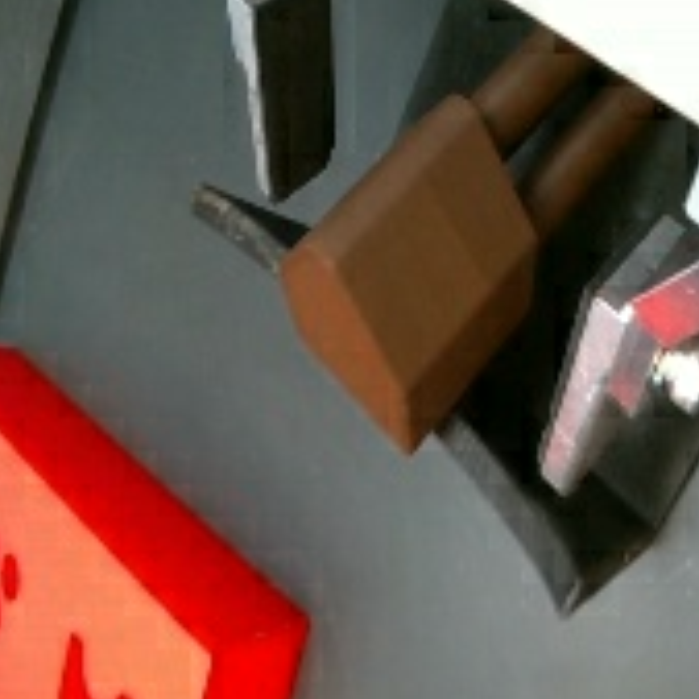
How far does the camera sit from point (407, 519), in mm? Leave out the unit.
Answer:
217
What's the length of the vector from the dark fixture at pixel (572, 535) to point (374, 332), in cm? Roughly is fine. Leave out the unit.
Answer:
5
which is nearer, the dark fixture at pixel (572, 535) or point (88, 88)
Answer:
dark fixture at pixel (572, 535)
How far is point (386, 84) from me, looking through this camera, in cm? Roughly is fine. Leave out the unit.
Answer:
23
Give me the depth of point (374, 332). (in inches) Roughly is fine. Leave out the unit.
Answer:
5
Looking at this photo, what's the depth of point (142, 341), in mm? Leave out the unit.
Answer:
303
